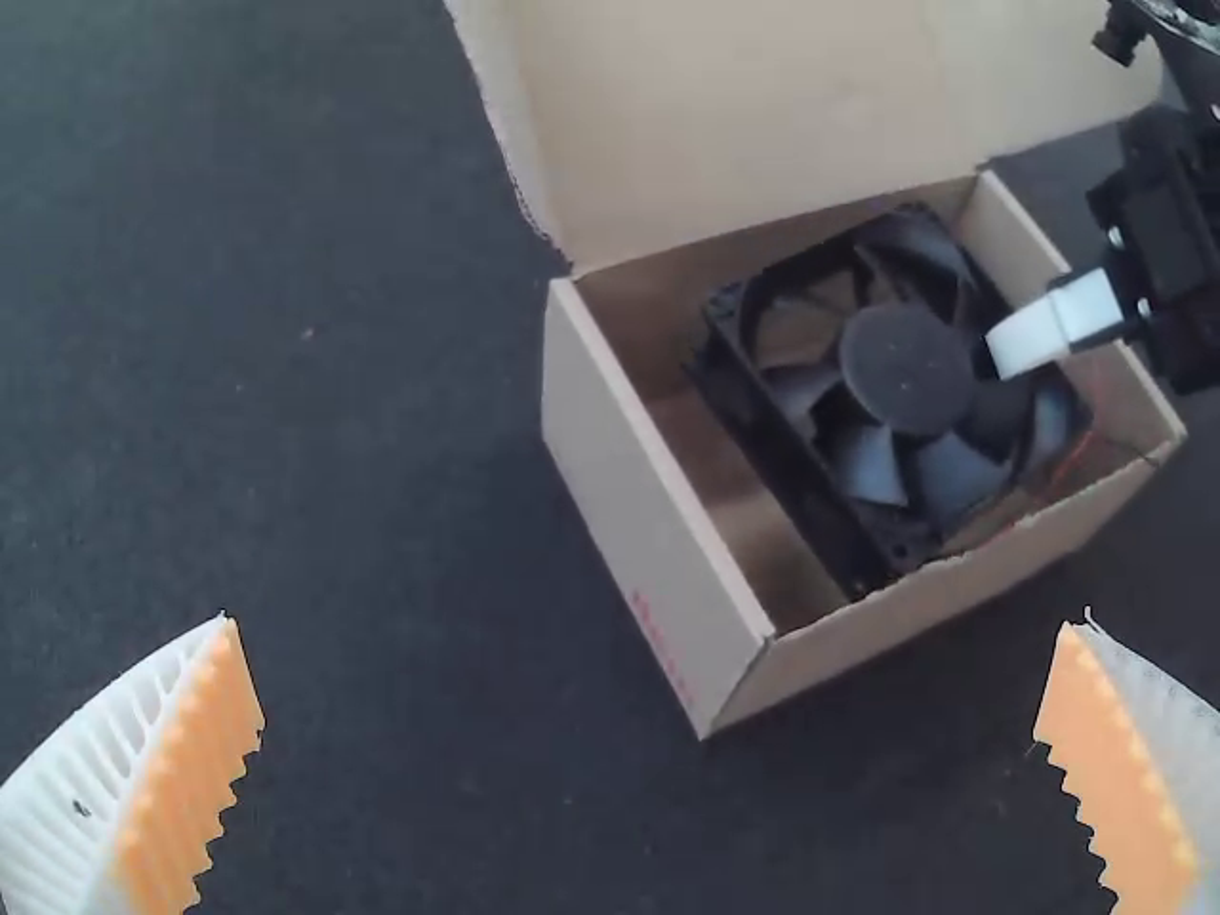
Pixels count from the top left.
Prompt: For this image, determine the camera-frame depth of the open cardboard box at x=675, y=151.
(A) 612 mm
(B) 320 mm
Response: (B) 320 mm

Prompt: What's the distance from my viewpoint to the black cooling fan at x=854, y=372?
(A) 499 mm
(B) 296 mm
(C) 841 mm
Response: (B) 296 mm

